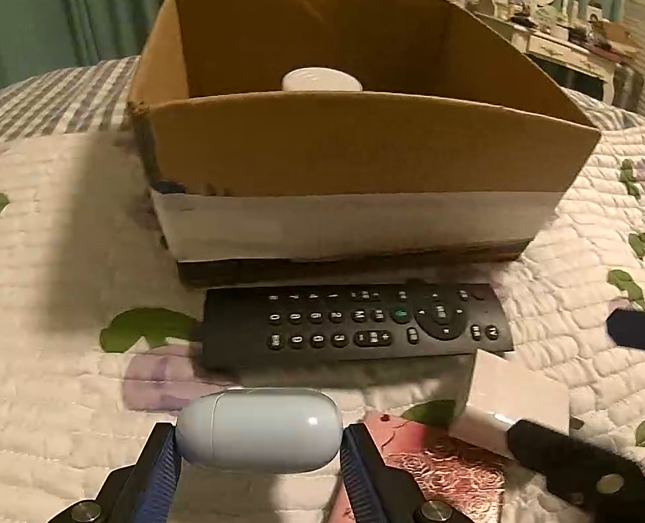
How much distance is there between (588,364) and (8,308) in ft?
1.03

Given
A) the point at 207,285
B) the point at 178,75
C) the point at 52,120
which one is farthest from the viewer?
the point at 52,120

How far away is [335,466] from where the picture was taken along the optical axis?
0.489ft

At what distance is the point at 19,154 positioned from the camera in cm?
24.9

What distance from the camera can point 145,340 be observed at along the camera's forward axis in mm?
174

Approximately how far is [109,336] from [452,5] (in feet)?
1.11

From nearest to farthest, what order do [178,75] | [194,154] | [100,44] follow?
[194,154], [178,75], [100,44]

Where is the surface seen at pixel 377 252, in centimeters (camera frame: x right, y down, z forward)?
(2.8, -0.5, 20.6)

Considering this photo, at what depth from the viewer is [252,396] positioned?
0.10 meters

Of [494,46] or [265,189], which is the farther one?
[494,46]

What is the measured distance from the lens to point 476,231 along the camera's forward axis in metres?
0.21

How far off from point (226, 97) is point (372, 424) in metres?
0.14

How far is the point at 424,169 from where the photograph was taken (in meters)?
0.17

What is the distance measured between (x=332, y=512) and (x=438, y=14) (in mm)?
348

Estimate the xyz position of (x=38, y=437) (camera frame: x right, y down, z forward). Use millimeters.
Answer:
(-114, 68, 125)

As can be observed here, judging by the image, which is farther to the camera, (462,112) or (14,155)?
(14,155)

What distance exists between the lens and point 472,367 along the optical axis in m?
0.17

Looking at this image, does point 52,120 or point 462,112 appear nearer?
point 462,112

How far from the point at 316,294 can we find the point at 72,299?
0.12m

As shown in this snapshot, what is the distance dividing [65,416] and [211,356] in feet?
0.23

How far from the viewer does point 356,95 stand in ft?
0.45

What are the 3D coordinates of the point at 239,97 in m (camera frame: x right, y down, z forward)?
(-0.025, -0.055, 0.127)

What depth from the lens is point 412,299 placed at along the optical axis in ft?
0.65
